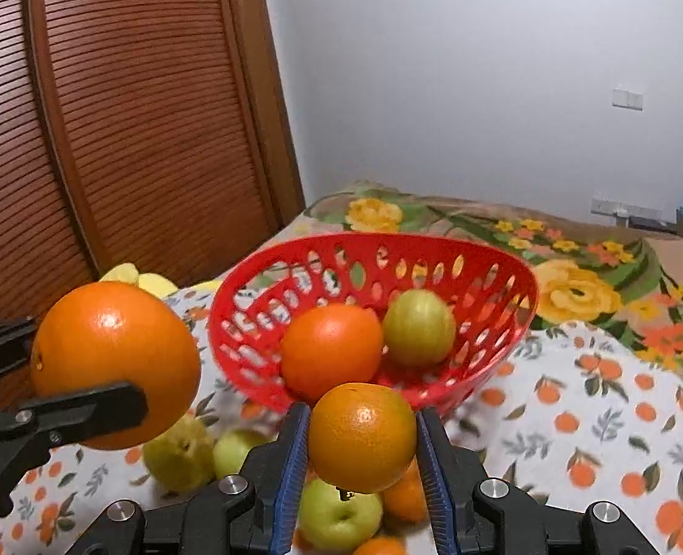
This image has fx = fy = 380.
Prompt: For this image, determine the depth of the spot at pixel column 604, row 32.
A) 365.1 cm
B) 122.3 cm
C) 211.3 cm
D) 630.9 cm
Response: B) 122.3 cm

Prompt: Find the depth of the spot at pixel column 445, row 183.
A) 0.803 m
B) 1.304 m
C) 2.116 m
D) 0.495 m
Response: C) 2.116 m

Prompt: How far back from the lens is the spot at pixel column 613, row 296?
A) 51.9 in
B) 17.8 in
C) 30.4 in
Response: C) 30.4 in

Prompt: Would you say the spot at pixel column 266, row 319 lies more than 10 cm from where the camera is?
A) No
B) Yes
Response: B) Yes

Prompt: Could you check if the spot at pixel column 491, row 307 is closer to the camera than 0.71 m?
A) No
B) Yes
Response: B) Yes

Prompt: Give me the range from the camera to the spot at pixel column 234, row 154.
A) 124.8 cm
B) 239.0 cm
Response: A) 124.8 cm

